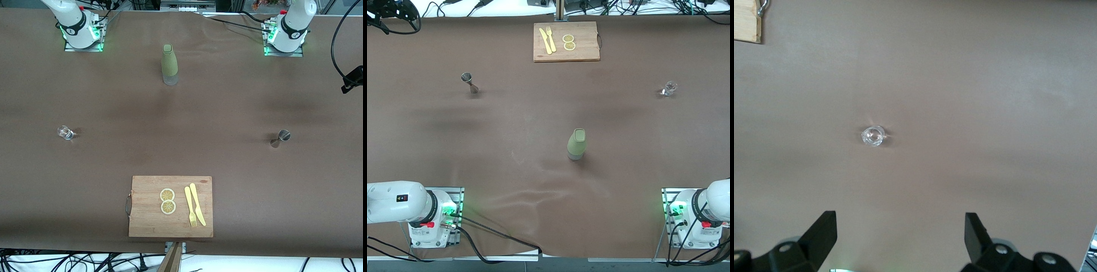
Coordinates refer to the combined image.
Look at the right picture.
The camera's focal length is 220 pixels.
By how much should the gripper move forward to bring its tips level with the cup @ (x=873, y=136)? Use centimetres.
43.2 cm.
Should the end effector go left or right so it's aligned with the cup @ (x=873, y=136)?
Left.
